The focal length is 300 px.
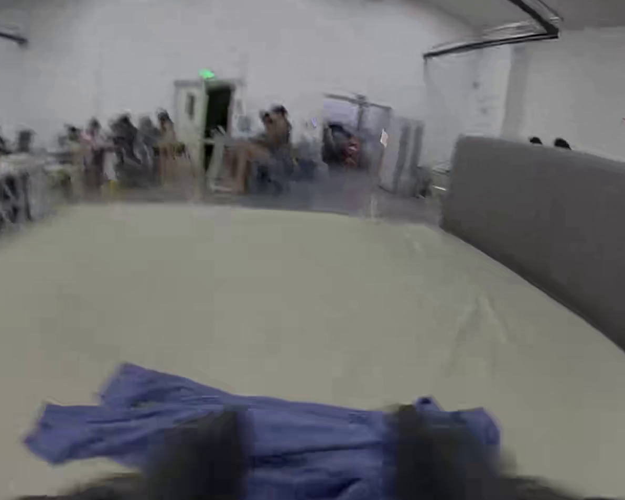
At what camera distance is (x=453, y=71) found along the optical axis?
22.427 ft

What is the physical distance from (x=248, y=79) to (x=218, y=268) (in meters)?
6.797

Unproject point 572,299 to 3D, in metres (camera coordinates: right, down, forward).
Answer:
(0.833, 0.135, 0.707)

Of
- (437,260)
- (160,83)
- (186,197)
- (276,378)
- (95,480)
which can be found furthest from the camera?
(160,83)

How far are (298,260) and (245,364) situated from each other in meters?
0.445

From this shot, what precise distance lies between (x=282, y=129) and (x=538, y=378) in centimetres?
414.7

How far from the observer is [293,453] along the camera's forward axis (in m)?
0.254

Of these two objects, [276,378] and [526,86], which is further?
[526,86]

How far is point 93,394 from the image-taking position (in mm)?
299

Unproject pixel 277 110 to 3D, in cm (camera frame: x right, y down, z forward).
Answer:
(-49.2, -198.4, 395.8)

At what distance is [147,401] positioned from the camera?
12.32 inches

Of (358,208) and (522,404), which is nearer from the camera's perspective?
(522,404)

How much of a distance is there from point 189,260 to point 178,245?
0.127m

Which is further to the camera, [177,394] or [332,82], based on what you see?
[332,82]

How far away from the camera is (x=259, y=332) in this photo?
498 millimetres

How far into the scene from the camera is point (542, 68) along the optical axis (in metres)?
5.297

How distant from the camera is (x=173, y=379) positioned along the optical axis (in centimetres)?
35.6

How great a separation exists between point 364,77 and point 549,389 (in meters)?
7.724

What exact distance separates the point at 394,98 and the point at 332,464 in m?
8.116

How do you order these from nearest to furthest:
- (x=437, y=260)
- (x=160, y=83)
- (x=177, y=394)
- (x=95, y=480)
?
(x=95, y=480) → (x=177, y=394) → (x=437, y=260) → (x=160, y=83)

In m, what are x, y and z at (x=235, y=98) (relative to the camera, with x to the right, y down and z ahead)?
(-1.754, -3.503, 6.187)

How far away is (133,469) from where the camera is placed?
220mm

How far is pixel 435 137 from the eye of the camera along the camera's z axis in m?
7.498
